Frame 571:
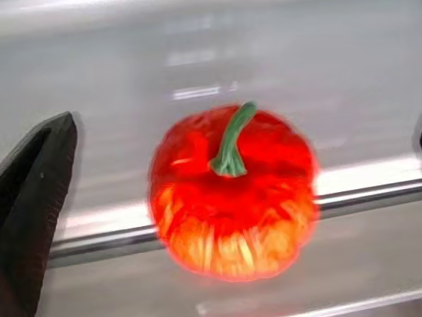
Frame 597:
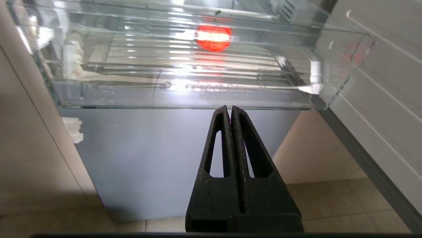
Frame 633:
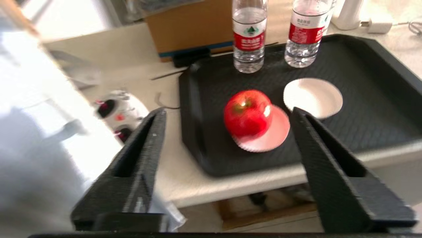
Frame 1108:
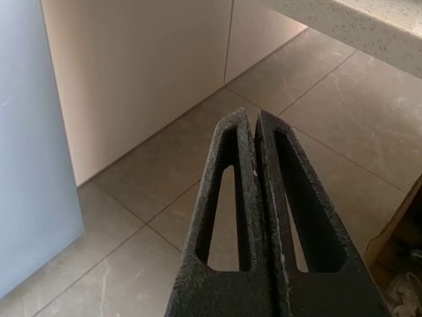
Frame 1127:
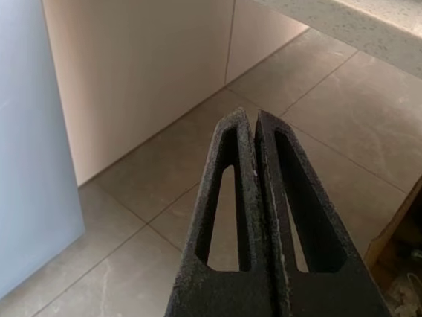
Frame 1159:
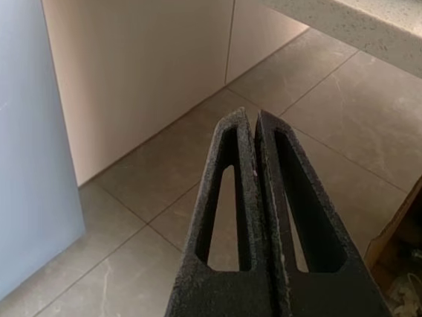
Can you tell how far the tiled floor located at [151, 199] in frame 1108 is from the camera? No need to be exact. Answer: 131 cm
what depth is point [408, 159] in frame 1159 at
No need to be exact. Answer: 150 cm
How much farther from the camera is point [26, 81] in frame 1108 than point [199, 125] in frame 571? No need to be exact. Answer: 61 cm
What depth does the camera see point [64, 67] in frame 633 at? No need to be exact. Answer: 59 cm
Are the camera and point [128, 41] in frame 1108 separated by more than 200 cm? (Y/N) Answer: N
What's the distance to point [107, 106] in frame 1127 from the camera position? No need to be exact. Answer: 114 cm
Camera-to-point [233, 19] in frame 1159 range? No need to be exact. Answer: 139 cm
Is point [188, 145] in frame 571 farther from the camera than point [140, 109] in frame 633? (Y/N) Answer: N
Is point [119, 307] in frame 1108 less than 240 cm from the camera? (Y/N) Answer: Y
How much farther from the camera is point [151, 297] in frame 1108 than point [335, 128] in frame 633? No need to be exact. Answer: 75 cm
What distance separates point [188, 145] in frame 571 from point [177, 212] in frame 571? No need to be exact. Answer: 3 cm
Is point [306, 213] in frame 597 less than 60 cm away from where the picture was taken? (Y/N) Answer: N
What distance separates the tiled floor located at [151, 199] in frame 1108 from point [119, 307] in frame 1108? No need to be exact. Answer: 31 cm
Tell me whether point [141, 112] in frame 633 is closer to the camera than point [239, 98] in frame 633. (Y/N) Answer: N
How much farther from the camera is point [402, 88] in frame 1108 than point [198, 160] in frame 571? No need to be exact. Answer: 153 cm
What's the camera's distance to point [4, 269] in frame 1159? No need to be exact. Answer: 104 cm
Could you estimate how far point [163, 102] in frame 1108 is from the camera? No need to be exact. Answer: 132 cm
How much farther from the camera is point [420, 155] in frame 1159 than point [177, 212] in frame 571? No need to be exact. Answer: 131 cm
